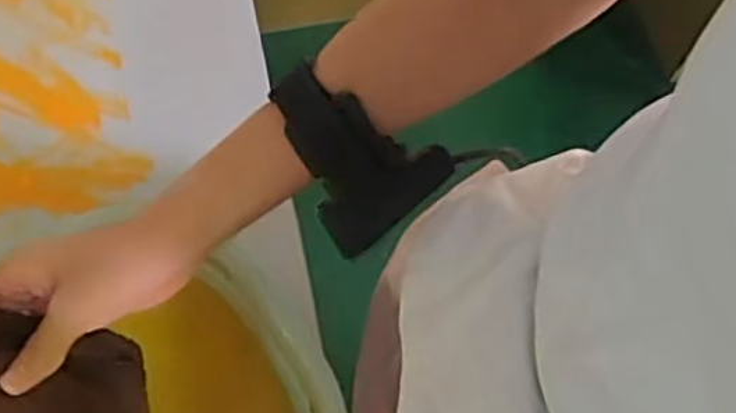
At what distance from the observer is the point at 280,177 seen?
0.41 meters

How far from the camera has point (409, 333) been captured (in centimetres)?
42.2

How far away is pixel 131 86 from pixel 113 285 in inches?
10.61

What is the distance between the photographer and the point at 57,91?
62.6 centimetres

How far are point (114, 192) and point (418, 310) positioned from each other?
0.28 m

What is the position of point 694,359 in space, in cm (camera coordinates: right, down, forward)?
(8.7, 4.0, 24.6)

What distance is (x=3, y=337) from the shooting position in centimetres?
41.1

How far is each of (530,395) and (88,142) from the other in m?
0.38

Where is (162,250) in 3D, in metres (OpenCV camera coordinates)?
(-0.098, 0.021, 0.401)

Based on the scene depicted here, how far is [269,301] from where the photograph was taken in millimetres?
499

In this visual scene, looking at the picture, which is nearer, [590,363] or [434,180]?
[590,363]

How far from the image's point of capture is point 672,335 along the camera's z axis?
0.843ft

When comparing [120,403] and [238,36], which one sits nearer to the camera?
[120,403]

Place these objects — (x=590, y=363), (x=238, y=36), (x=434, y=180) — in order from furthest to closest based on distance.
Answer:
(x=238, y=36) > (x=434, y=180) > (x=590, y=363)

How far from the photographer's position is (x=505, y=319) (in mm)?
395

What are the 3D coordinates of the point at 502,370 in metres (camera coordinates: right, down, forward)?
(0.058, 0.071, 0.394)

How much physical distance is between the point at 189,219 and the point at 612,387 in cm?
20.3

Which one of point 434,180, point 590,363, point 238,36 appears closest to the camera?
point 590,363

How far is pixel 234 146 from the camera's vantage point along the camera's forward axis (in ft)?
1.31

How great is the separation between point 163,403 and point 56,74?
0.28 m

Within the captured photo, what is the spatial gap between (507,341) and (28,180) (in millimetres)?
379

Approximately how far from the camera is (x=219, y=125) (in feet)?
2.02
